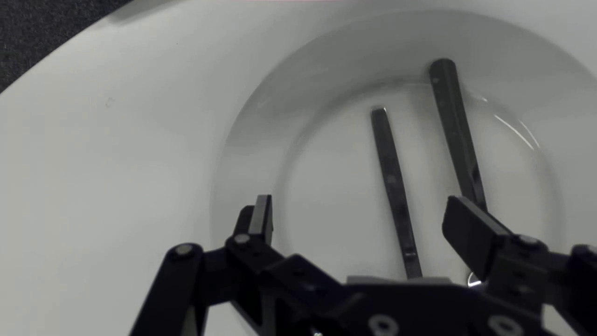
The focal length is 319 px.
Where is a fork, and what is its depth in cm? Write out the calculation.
Position in the image: (451, 118)
Endpoints: (446, 139), (470, 133)
Size in pixels = √((470 - 446)² + (139 - 133)²) = 25 px
Real size ≈ 1.5 cm
Distance from the camera = focal length × real size / size in pixels = 319 × 1.5 / 25 = 19.1 cm
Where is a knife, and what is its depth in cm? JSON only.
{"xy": [393, 179], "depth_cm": 20.9}
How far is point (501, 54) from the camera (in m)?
0.20
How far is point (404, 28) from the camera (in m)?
0.20
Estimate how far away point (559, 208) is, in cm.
19.6
